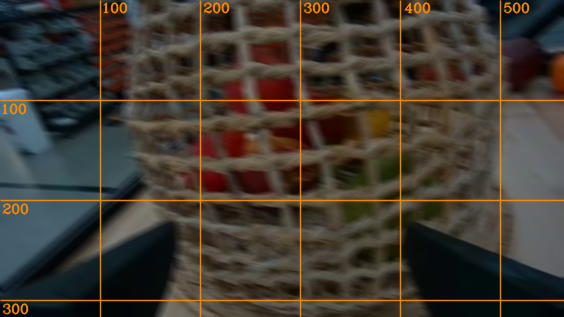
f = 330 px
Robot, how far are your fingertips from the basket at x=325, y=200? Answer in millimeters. about 73 mm
